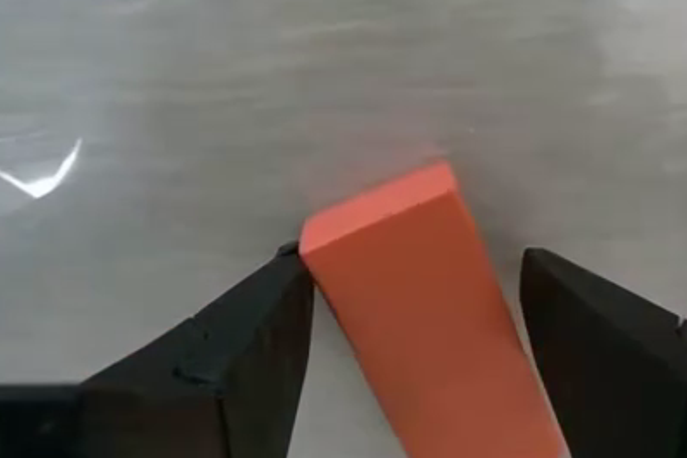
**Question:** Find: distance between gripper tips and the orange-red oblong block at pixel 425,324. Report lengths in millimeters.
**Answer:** 16 millimeters

